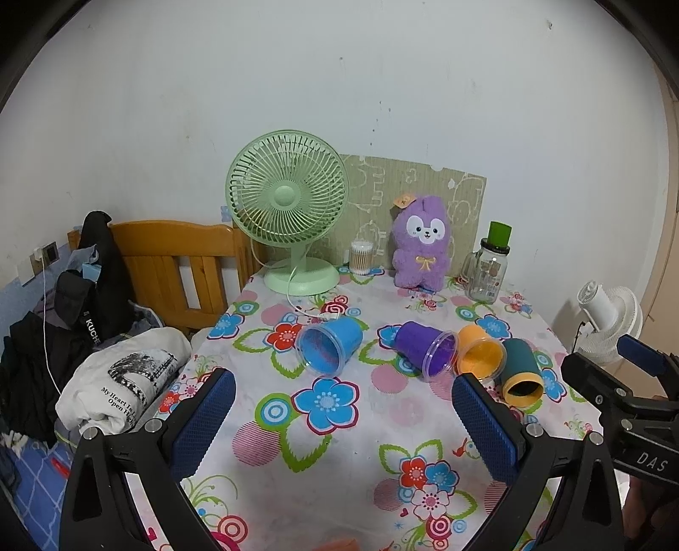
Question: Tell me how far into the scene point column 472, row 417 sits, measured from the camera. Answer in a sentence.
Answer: The photo places point column 472, row 417 at a depth of 0.087m.

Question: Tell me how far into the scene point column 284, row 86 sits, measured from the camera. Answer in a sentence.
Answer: The photo places point column 284, row 86 at a depth of 0.469m.

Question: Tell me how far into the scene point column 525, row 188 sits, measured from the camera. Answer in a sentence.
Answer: The photo places point column 525, row 188 at a depth of 0.546m.

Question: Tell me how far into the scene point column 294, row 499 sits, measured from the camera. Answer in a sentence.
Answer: The photo places point column 294, row 499 at a depth of 0.198m.

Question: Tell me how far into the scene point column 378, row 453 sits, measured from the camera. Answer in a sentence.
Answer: The photo places point column 378, row 453 at a depth of 0.252m.

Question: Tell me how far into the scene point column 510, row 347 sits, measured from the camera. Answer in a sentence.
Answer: The photo places point column 510, row 347 at a depth of 0.344m.

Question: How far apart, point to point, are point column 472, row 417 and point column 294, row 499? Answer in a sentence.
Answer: A string stretched from point column 472, row 417 to point column 294, row 499 would measure 0.215m.

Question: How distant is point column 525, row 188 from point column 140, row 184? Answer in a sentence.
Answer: As the crow flies, point column 140, row 184 to point column 525, row 188 is 1.144m.

